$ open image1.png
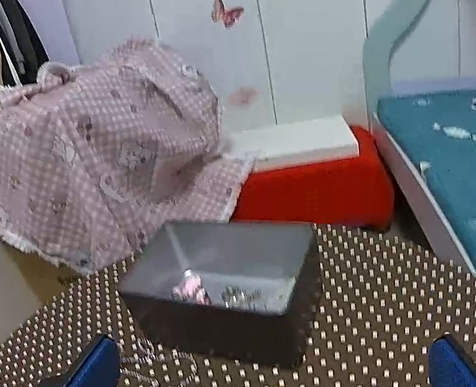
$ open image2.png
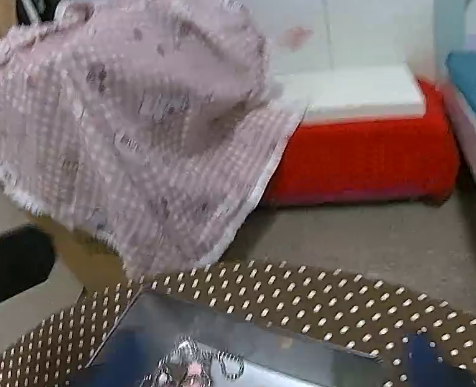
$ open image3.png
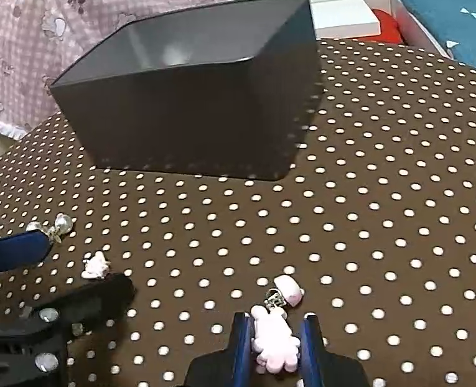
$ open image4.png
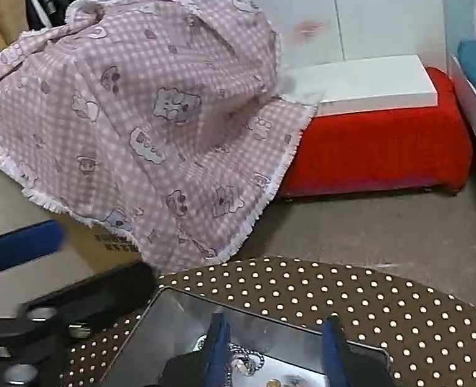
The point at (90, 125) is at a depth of 72.2 centimeters.
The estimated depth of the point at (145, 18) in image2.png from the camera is 83.1 centimeters.
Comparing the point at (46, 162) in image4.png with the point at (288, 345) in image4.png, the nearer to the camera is the point at (288, 345) in image4.png.
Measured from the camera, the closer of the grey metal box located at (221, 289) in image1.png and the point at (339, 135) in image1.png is the grey metal box located at (221, 289) in image1.png.
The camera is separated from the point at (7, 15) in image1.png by 112.6 centimeters.
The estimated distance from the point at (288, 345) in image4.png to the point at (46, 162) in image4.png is 80.3 centimeters.
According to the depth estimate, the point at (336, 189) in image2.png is 122.6 centimeters from the camera.
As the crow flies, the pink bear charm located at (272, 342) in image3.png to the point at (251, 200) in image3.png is 8.5 centimeters.
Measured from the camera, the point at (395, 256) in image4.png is 109.1 centimeters away.
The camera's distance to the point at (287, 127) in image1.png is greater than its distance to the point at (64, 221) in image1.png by 60.8 centimeters.
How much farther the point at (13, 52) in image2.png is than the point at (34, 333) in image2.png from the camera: 54.3 centimeters.
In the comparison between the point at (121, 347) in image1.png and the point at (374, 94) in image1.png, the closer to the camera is the point at (121, 347) in image1.png.
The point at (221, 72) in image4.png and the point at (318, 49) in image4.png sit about 50.8 centimeters from each other.
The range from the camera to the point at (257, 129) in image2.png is 113.8 centimeters.
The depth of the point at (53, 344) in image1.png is 34.2 centimeters.
